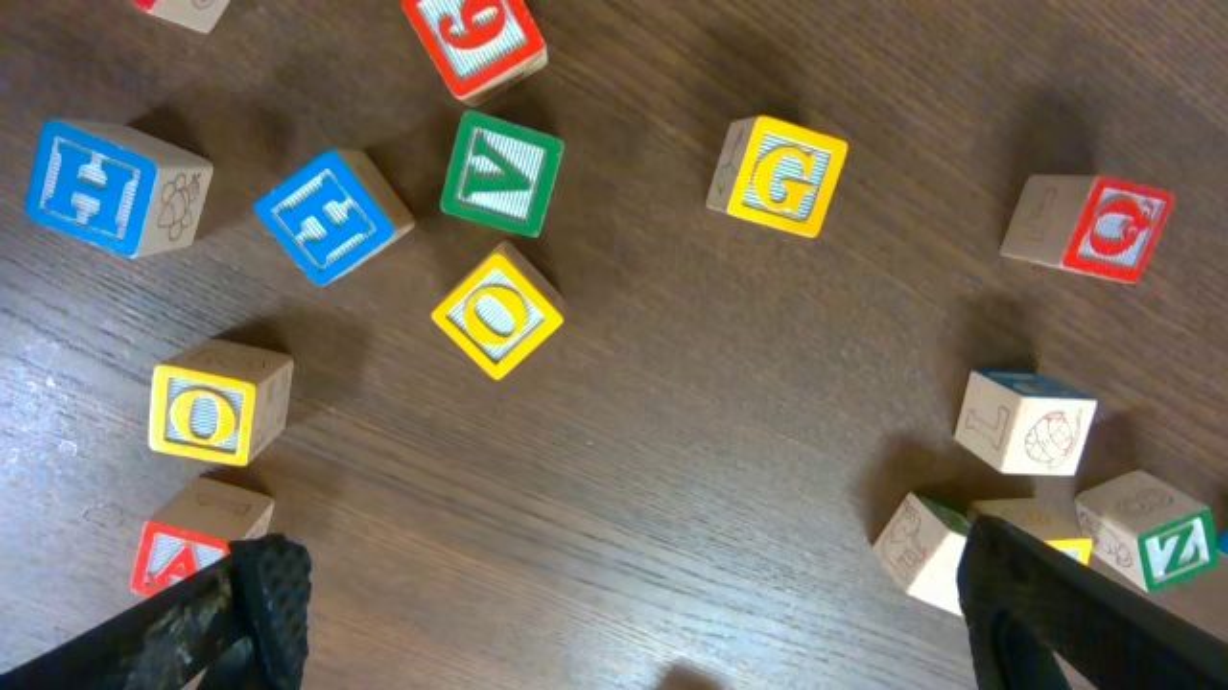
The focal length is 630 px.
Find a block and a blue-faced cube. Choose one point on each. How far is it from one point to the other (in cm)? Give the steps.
Block: at (118, 183), depth ≈ 17.3 cm
Blue-faced cube: at (334, 213), depth ≈ 18.1 cm
Gap across the image ≈ 5.8 cm
Depth gap = 18.1 - 17.3 = 0.8 cm
Straight-line distance = √(gap across the image² + depth gap²) = √(5.8² + 0.8²) = 5.9 cm
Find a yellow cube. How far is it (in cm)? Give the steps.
Location: (501, 313)
Edges: (466, 277), (535, 346)
Size in pixels = √((535 - 466)² + (346 - 277)²) = 98 px
Physical size ≈ 3.0 cm
Distance from the camera = focal length × physical size / size in pixels = 630 × 3.0 / 98 = 19.3 cm
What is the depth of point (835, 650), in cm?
28.1
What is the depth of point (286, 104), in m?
0.200
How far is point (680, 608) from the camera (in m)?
0.267
